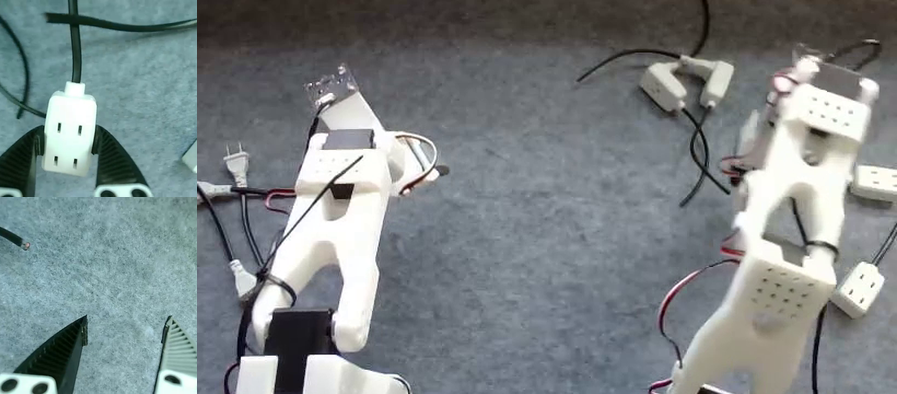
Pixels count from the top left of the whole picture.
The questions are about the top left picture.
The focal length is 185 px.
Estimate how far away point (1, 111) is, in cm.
16.9
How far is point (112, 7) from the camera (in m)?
0.134
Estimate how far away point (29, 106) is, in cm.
16.7
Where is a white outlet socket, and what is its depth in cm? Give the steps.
Position in the image: (70, 119)
Endpoints: (63, 173), (76, 82)
Size in the image = √((76 - 63)² + (173 - 82)²) = 92 px
Physical size ≈ 5.6 cm
Distance = focal length × physical size / size in the image = 185 × 5.6 / 92 = 11.3 cm
